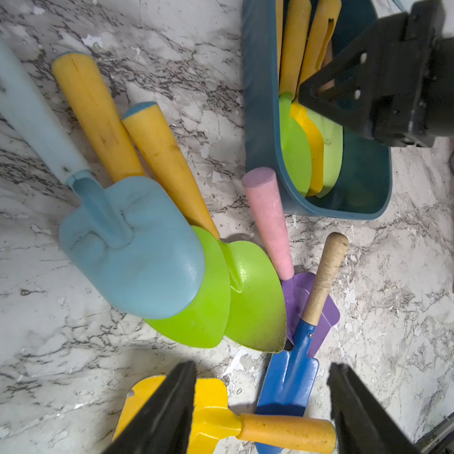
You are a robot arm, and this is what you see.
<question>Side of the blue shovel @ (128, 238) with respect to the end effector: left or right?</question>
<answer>left</answer>
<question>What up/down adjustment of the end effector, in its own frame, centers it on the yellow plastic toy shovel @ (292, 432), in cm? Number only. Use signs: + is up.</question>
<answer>-16.1</answer>
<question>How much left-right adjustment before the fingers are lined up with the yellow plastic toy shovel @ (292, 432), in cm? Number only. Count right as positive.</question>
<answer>2.7</answer>
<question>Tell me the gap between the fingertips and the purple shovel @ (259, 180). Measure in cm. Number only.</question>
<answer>12.0</answer>
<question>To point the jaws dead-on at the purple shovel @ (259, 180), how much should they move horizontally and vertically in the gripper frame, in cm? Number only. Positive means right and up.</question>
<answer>[-0.1, 3.7]</answer>
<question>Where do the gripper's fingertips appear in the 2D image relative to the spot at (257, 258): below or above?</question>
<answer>below</answer>
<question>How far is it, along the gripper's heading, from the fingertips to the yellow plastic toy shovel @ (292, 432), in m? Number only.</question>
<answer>0.063</answer>
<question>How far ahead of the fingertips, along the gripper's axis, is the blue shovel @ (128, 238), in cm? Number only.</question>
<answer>7.6</answer>
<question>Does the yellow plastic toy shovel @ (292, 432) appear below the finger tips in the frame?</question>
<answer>yes</answer>
